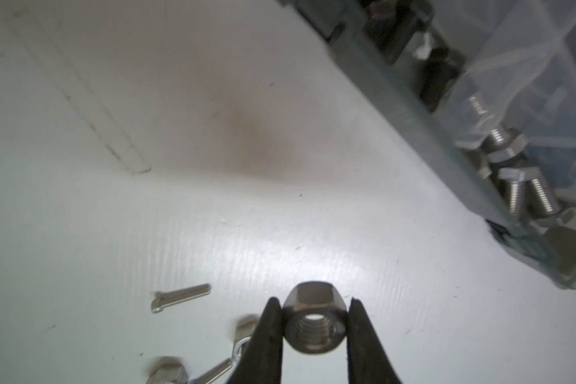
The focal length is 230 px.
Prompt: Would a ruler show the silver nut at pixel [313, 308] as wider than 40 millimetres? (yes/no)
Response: no

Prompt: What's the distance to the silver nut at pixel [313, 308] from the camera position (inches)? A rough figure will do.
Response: 3 inches

